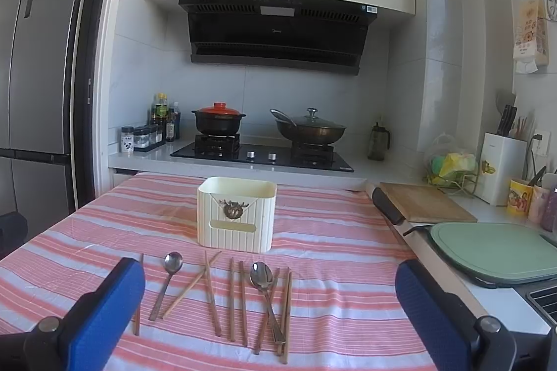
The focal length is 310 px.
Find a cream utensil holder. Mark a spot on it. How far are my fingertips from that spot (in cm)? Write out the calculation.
Where the fingertips would meet: at (271, 253), depth ≈ 12.9 cm
Cream utensil holder: at (234, 207), depth ≈ 59.9 cm
Ahead = object depth − fingertip depth = 59.9 − 12.9 = 47.0 cm
Right of the fingertips ≈ -7.0 cm
Down from the fingertips ≈ 3.9 cm
Distance = √(ahead² + right² + down²) = √(47.0² + (-7.0)² + 3.9²) = 47.7 cm
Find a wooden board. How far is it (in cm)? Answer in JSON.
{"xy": [421, 203], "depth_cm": 78.3}
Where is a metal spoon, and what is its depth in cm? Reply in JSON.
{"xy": [261, 276], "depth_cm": 51.3}
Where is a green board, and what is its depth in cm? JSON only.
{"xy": [503, 254], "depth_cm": 47.8}
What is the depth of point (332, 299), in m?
0.477
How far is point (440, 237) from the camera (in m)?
0.565
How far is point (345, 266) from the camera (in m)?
0.585
